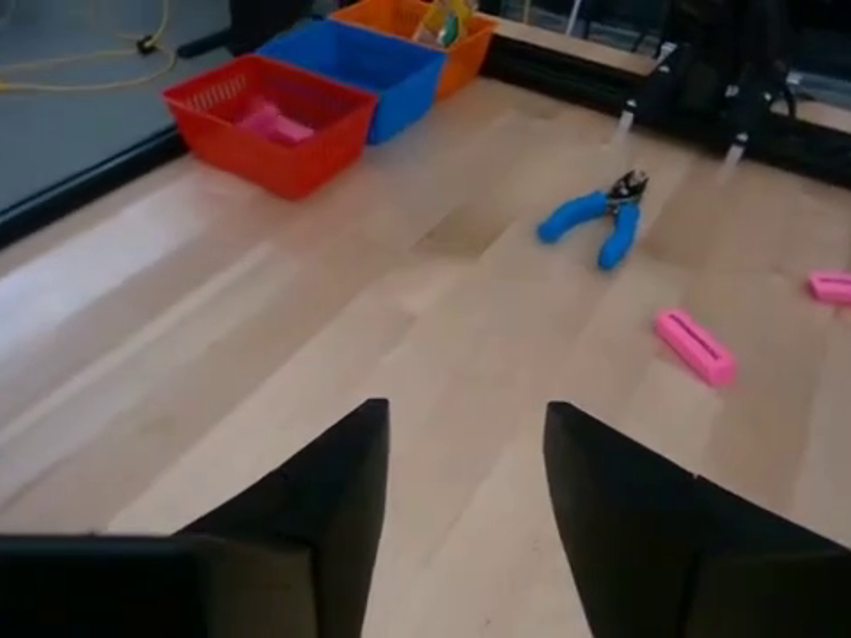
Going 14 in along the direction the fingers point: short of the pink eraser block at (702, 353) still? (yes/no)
no
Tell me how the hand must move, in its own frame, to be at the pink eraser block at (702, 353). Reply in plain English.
Shift 6.8 in right, 3.3 in down and 9.4 in forward.
